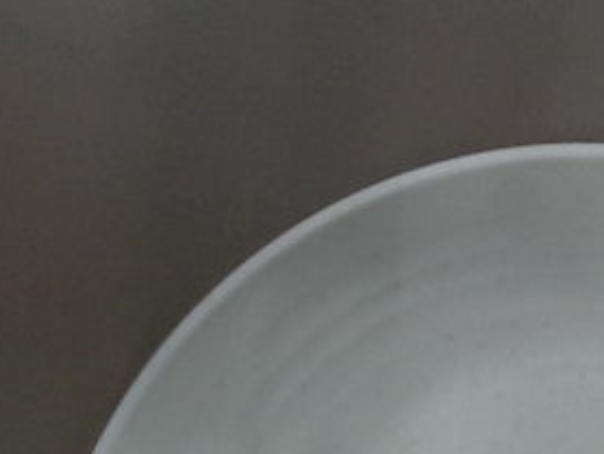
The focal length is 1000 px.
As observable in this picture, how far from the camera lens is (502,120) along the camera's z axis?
22.0 centimetres

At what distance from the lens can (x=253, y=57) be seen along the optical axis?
0.799 feet

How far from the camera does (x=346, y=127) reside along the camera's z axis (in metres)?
0.23

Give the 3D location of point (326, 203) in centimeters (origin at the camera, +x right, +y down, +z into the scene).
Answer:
(0.6, -0.5, 22.7)

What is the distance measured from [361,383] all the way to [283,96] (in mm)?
73

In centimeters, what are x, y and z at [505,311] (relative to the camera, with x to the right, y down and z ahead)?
(4.1, 1.7, 19.9)

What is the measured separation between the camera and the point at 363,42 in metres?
0.24

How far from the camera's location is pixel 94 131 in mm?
251

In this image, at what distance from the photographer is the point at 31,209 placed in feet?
0.82

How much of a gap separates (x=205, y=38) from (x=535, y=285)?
10.3 centimetres

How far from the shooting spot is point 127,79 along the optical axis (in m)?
0.25

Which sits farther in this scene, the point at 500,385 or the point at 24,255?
the point at 24,255

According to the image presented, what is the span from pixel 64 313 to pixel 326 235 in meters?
0.07

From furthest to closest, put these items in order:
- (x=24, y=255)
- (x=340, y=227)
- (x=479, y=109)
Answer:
(x=24, y=255) > (x=479, y=109) > (x=340, y=227)

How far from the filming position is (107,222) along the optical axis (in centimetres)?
24.3

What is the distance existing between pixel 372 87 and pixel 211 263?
0.177ft

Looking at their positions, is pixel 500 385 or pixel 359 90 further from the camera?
pixel 359 90

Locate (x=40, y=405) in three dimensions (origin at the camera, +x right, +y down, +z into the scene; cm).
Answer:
(-5.8, 4.0, 23.5)

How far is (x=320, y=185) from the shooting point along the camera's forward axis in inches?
9.01

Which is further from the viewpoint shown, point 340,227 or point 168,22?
point 168,22

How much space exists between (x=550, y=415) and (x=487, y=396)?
13 mm

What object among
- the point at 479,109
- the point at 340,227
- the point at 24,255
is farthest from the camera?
the point at 24,255
